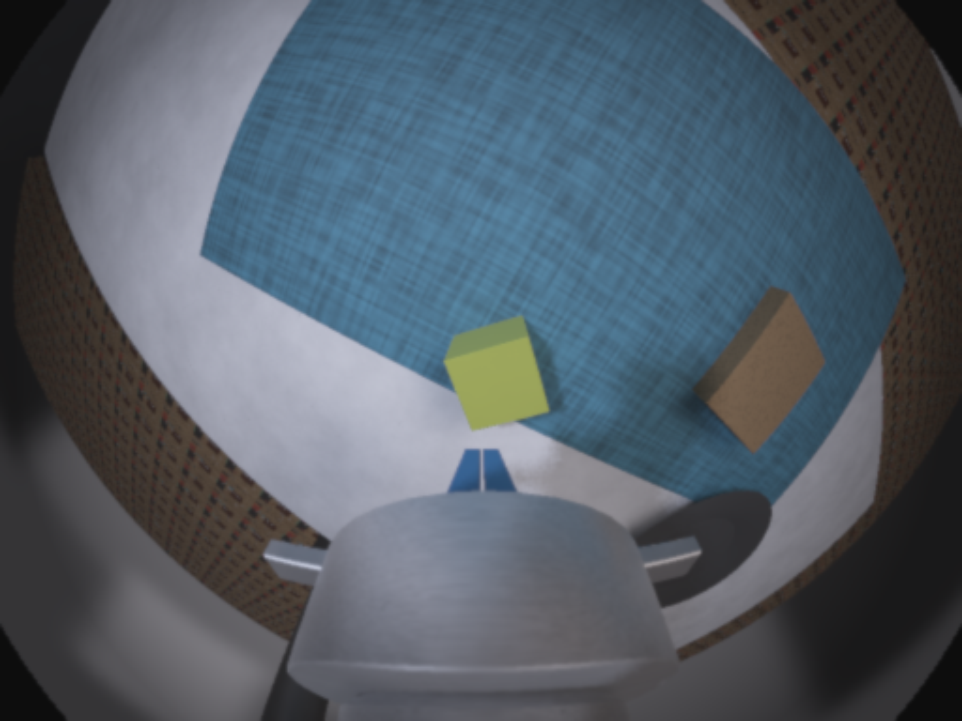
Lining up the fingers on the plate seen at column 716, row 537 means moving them 11 inches right and 9 inches down.
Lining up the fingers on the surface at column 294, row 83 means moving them 5 inches left and 7 inches up.
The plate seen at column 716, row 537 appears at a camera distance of 11 inches.
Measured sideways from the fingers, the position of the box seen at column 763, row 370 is 8 inches right.
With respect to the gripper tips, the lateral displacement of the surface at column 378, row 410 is 3 inches left.
